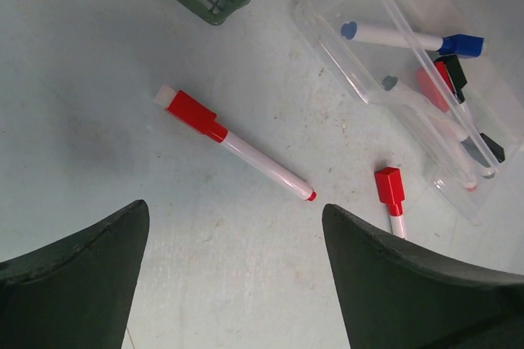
If this photo were rotated 180 degrees, which side of the blue-capped marker at (463, 45) would the red-capped marker at (177, 102) be on: left or right?
right
Scanning the photo from left to right, which object comes up first: the blue-capped marker at (463, 45) or the red-capped marker at (177, 102)?
the red-capped marker
